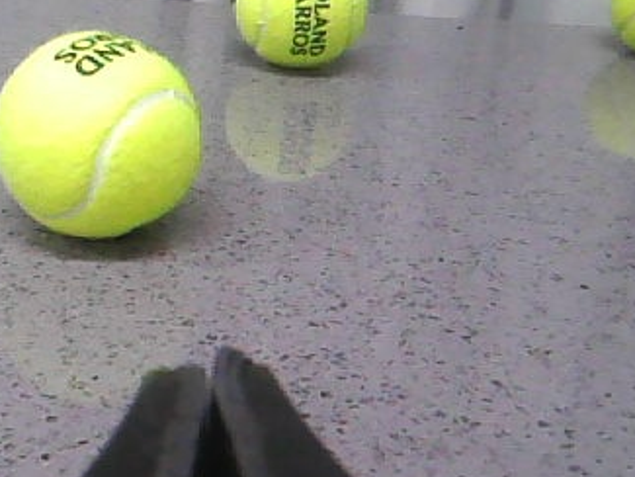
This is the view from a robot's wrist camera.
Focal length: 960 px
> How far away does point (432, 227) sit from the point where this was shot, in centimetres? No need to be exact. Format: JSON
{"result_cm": 36}
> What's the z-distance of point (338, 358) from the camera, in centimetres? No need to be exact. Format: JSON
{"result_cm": 27}
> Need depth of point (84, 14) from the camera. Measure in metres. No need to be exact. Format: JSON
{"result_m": 0.57}
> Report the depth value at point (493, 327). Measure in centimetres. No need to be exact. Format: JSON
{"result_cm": 30}
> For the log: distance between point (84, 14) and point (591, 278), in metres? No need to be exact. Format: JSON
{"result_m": 0.37}
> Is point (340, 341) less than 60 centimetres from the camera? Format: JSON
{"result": true}
